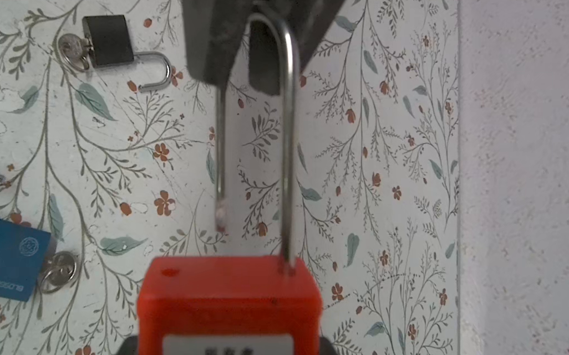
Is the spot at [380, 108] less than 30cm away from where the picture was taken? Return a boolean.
False
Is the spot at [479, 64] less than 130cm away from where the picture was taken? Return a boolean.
True
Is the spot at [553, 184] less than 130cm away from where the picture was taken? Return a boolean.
True
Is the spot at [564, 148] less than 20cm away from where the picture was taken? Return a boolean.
False
